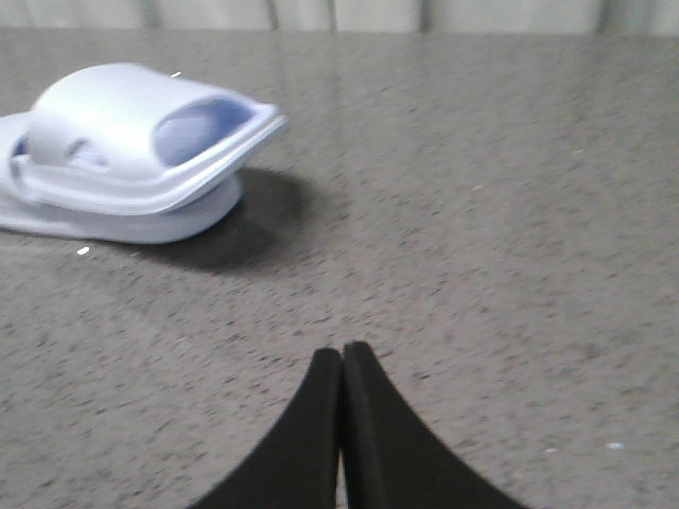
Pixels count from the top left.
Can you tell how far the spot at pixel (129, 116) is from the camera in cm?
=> Maybe 25.9 centimeters.
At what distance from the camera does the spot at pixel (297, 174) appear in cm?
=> Somewhere near 37.0 centimeters.
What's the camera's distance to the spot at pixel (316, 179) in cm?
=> 36.1 centimeters or so.
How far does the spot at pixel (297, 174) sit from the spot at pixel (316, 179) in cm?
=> Best guess: 1.7 centimeters.
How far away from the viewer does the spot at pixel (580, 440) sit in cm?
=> Around 20.3 centimeters.
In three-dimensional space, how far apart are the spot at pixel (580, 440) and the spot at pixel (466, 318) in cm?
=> Somewhere around 7.2 centimeters.
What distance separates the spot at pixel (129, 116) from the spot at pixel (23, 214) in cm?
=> Around 13.4 centimeters.
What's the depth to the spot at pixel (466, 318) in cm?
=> Close to 25.4 centimeters.
